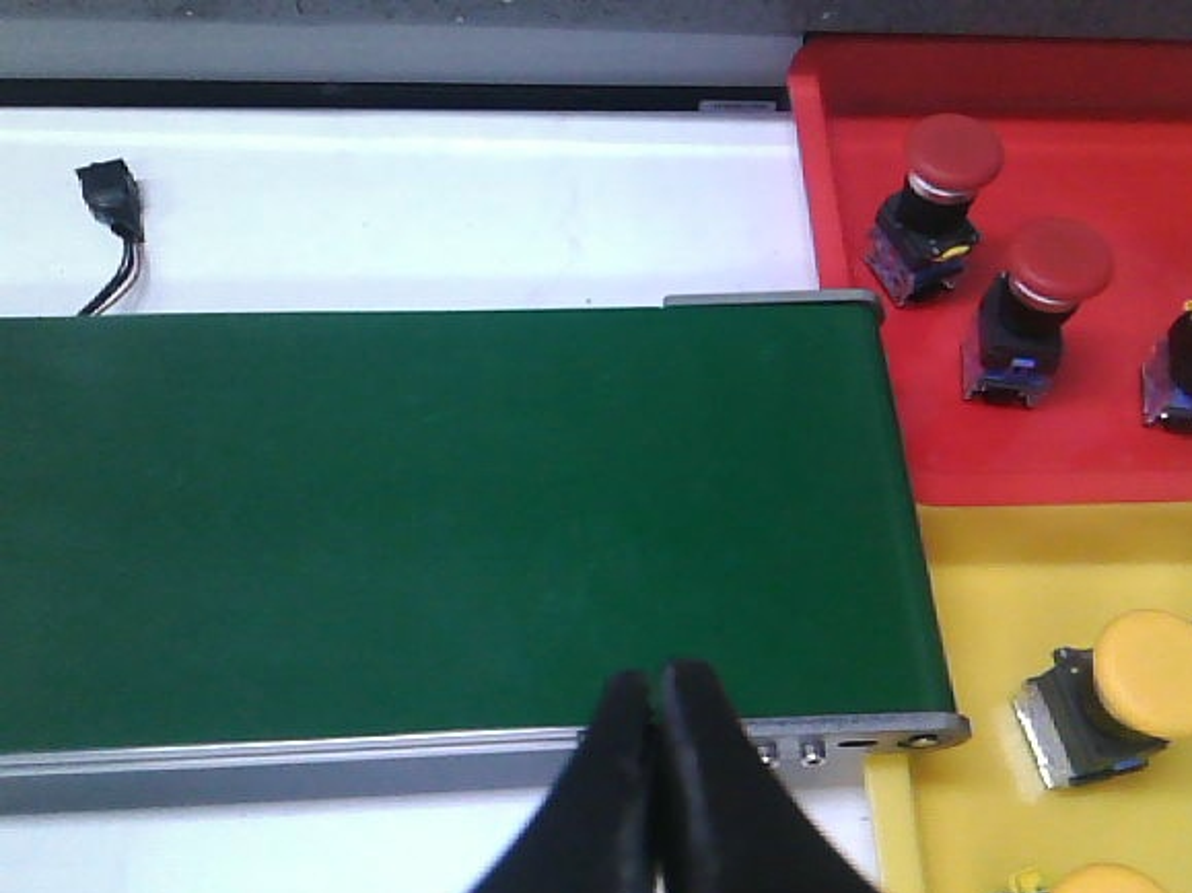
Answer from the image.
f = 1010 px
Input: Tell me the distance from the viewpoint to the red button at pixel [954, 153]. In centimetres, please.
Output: 39.0 cm
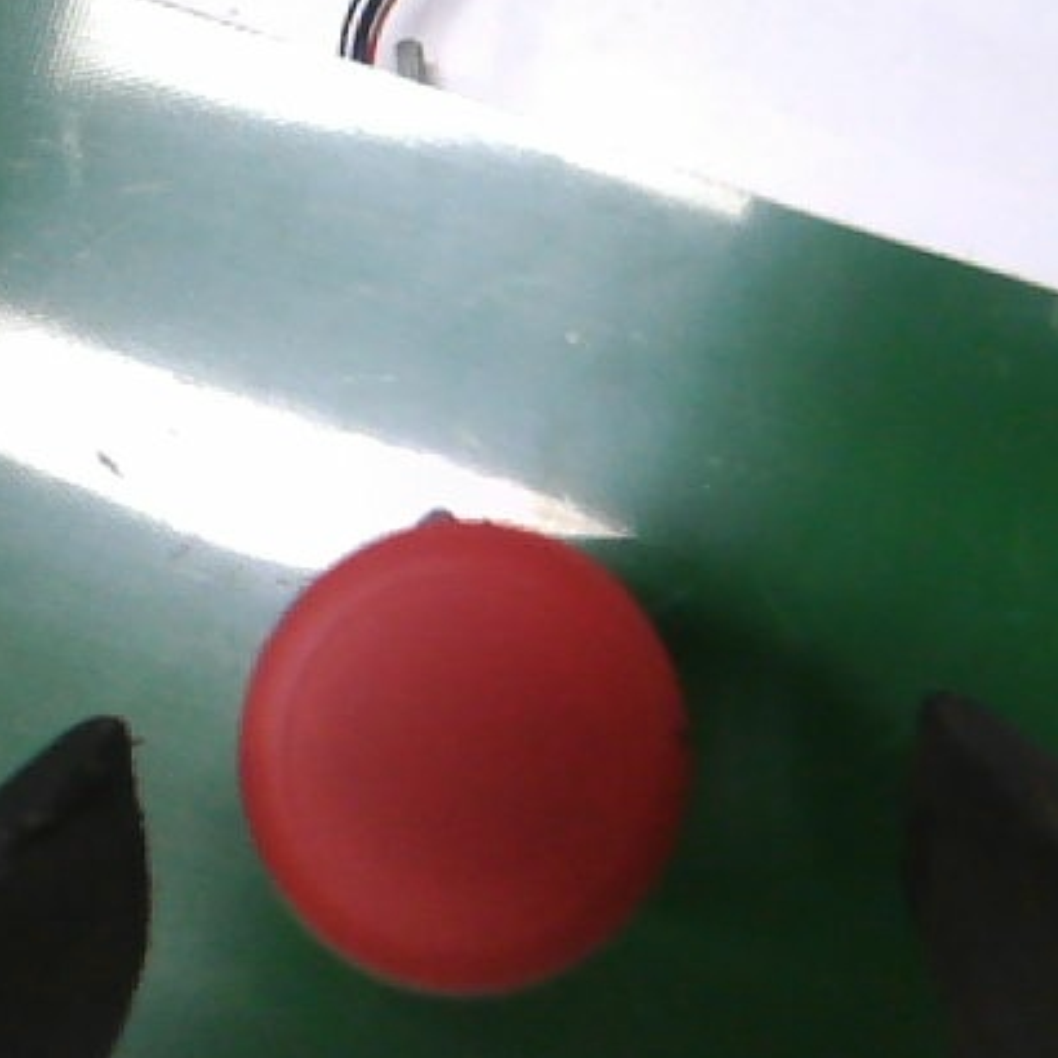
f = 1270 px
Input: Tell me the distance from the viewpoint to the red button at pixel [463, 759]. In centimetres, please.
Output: 11.8 cm
